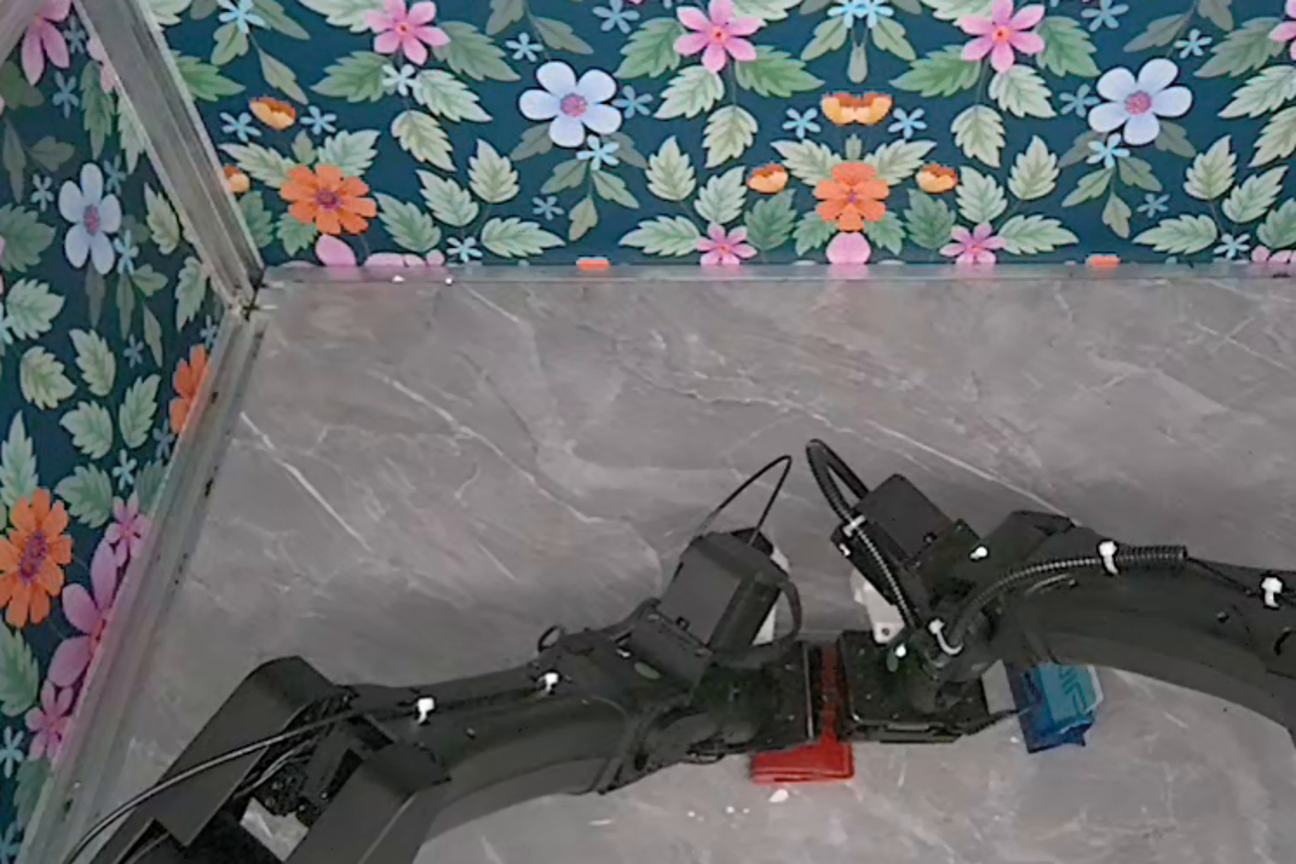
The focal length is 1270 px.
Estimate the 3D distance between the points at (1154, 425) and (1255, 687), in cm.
58.3
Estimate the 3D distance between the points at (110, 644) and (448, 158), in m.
0.504
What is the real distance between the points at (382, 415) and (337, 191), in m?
0.227
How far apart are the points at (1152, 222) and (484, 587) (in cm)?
70.8
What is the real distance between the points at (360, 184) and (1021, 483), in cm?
66.8
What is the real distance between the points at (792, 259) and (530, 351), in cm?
27.4
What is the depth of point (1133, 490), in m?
1.081
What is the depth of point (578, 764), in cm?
63.7
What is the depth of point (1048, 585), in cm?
66.2
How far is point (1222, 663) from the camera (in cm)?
57.8
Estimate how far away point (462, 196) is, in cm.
120.3
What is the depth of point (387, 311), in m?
1.219
